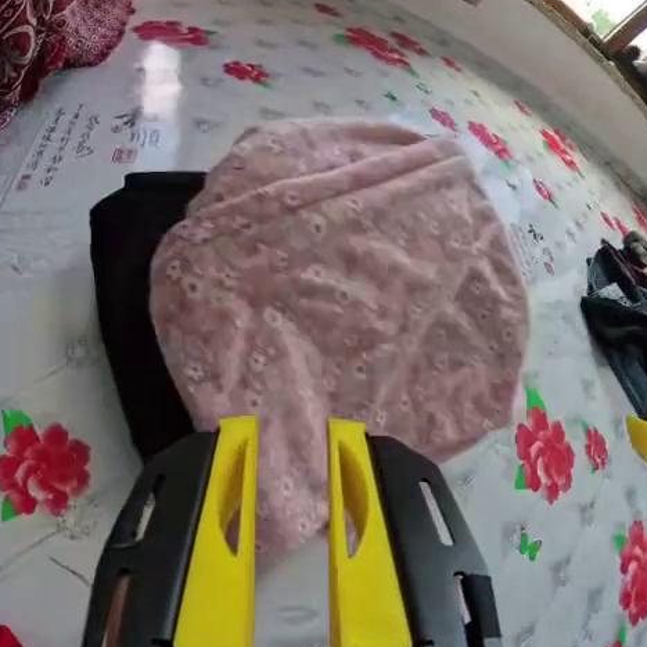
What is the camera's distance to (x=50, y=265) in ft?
1.070

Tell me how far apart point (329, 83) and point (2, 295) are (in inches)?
26.71

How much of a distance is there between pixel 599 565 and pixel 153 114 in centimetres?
92.8

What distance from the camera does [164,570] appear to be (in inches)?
2.44

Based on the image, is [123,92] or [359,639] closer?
[359,639]

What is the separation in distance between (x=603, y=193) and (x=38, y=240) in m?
1.705

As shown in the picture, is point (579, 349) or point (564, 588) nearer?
point (564, 588)

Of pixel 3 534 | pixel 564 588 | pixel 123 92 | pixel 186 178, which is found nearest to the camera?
pixel 3 534

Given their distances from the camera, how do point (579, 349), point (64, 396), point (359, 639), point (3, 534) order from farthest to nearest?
point (579, 349), point (64, 396), point (3, 534), point (359, 639)

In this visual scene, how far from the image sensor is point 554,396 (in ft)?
1.804

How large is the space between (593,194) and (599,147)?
2.077 feet

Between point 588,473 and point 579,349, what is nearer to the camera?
point 588,473

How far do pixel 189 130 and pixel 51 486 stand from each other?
0.463 meters

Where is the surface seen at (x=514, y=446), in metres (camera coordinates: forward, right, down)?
(0.461, 0.254, 0.149)

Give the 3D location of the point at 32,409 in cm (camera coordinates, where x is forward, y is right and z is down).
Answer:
(26.0, -23.7, 5.7)

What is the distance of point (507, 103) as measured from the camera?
1.189 meters

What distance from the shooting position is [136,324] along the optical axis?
0.270m

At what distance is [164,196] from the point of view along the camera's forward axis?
31.7 cm

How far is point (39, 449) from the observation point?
0.812 ft

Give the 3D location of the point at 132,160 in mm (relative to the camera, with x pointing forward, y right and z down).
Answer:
(431, -223, -209)

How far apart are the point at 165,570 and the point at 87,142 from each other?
52.7 cm

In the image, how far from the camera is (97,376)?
0.972ft

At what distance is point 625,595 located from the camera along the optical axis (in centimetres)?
43.9
